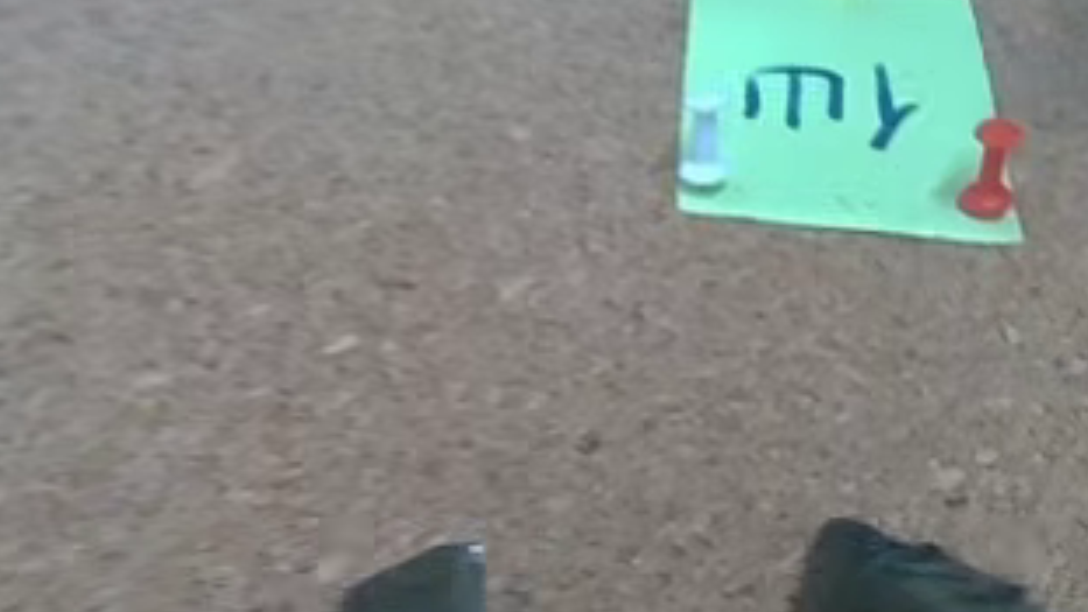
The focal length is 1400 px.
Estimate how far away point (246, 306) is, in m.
0.180
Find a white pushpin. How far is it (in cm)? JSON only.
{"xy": [701, 173], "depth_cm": 20.1}
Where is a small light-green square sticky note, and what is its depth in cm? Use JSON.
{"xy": [858, 92], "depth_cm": 22.3}
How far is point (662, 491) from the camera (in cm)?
16.3
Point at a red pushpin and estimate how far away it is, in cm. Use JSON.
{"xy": [988, 201], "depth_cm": 19.9}
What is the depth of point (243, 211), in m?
0.192
